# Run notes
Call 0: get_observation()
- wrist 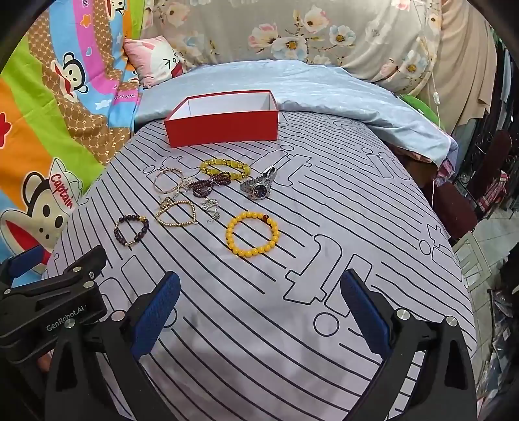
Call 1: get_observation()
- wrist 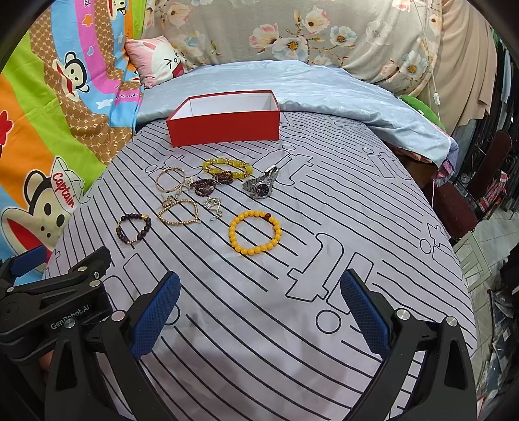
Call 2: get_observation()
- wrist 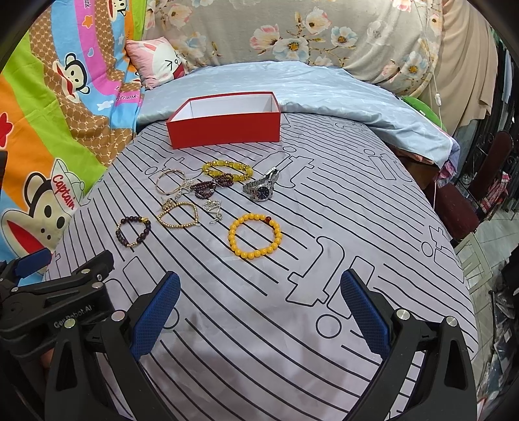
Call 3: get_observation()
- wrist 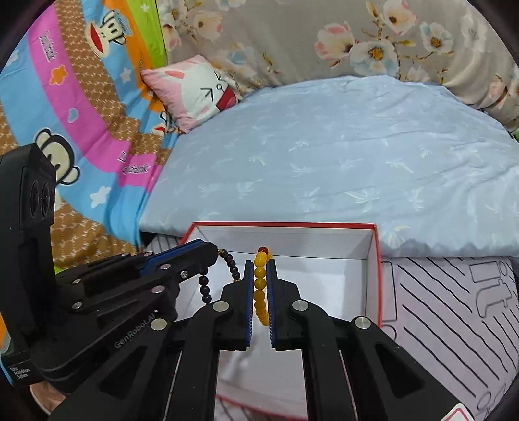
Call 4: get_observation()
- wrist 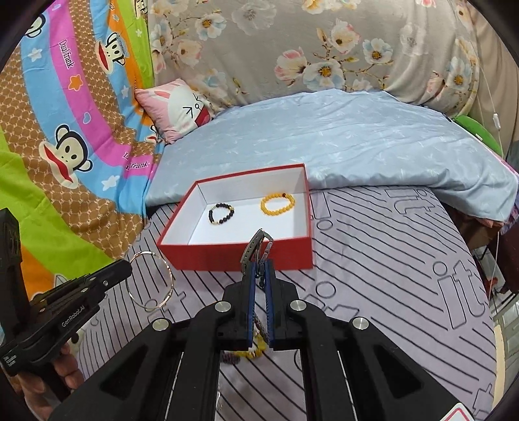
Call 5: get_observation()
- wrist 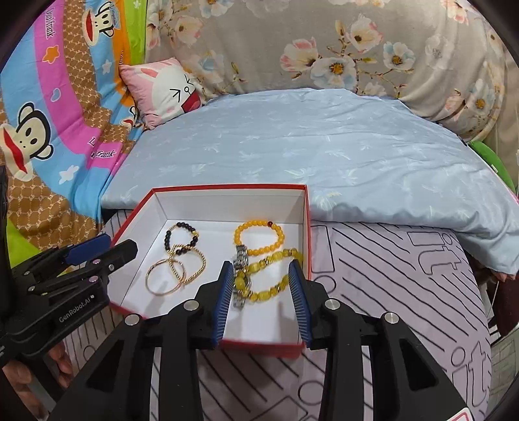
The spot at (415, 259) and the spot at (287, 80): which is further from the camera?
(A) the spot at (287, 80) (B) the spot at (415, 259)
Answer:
A
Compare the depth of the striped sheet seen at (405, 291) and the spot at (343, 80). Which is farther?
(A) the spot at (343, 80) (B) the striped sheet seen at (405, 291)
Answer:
A
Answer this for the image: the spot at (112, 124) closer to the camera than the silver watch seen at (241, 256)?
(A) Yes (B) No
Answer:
B
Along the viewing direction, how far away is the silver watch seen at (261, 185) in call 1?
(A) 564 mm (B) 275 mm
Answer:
B
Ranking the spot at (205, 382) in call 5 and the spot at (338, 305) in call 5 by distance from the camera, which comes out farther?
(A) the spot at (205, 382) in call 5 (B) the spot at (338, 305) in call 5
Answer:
A
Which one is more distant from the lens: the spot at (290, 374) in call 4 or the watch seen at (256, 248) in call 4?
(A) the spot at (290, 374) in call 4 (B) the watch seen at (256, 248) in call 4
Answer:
A
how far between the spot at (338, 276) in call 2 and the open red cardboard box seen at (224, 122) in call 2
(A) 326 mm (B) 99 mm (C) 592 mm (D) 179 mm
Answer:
A
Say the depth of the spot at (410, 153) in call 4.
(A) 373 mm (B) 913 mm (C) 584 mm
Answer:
A
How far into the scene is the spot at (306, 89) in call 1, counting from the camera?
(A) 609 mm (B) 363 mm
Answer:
A
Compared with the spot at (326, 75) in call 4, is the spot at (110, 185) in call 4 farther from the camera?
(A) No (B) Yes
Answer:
A
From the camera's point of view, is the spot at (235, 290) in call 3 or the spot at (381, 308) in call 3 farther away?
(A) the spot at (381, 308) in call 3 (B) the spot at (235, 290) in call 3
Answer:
A
